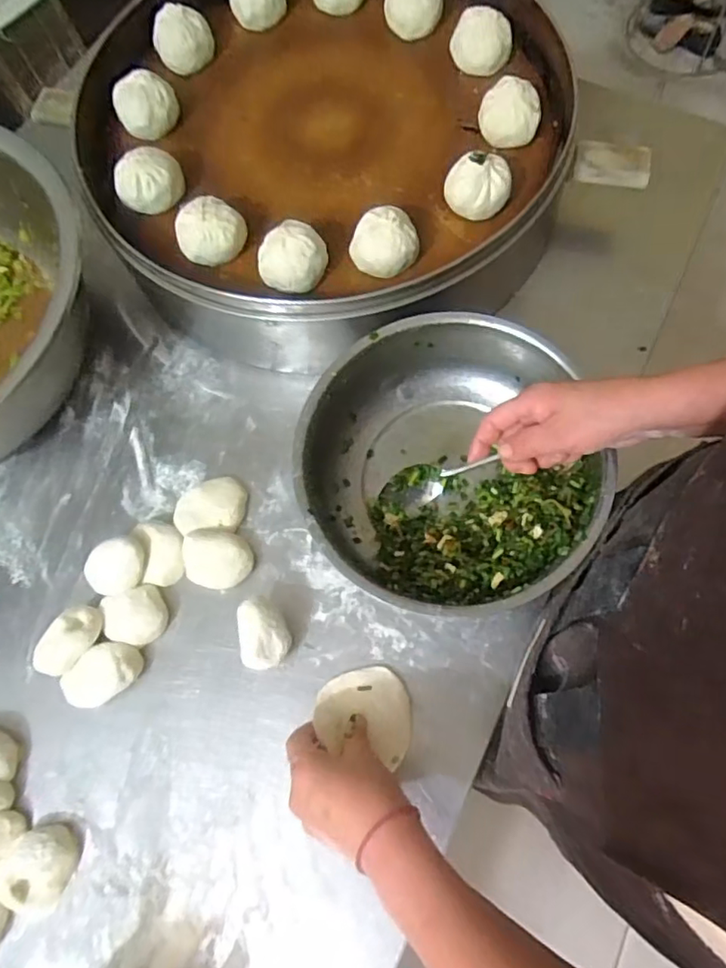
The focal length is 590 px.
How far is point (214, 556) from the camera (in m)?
0.511
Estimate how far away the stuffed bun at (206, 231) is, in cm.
53.7
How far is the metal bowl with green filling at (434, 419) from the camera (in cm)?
51.3
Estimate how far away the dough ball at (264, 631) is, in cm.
49.6
